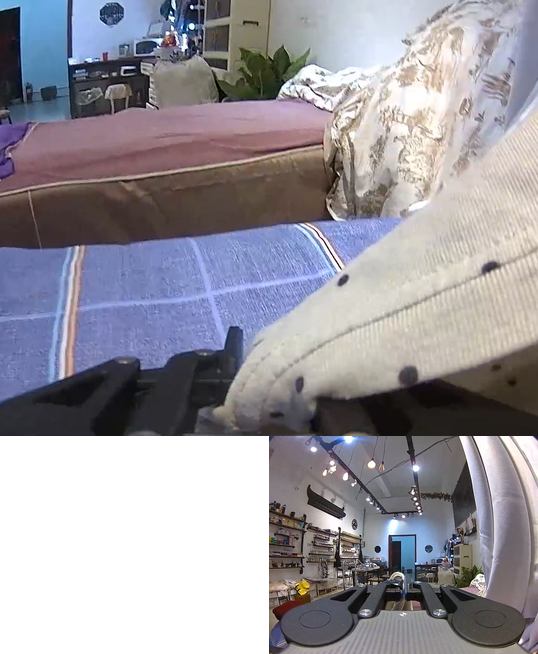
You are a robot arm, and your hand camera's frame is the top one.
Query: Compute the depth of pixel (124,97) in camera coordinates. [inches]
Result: Approximately 154.2 in.
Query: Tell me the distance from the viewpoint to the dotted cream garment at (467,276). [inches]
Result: About 2.4 in from the camera.
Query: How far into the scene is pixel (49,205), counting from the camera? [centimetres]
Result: The camera is 64.6 cm from pixel (49,205).
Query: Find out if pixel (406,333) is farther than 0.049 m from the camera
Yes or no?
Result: yes
